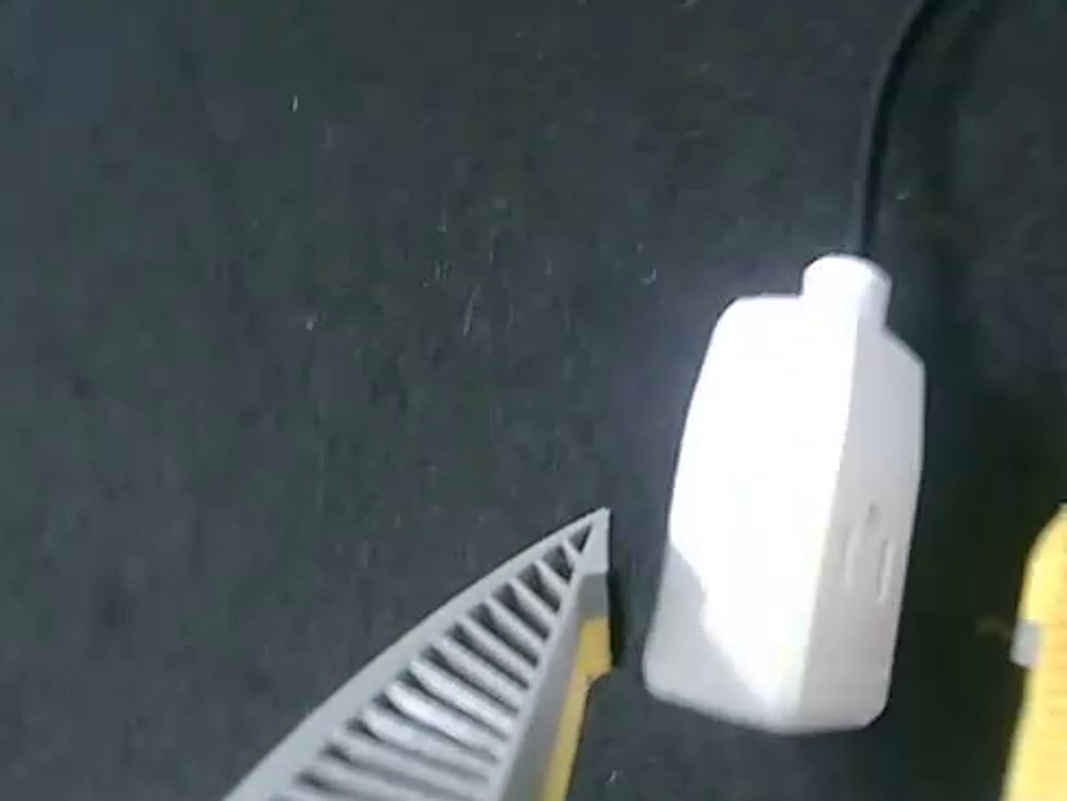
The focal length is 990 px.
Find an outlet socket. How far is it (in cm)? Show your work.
Location: (788, 467)
Opposite edges: (758, 728), (828, 256)
Size in the image = sqrt((828 - 758)**2 + (728 - 256)**2) = 477 px
Actual size ~ 5.7 cm
Depth = focal length * actual size / size in the image = 990 * 5.7 / 477 = 11.8 cm
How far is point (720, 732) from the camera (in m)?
0.142
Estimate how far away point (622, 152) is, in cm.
17.5
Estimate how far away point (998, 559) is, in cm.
13.1
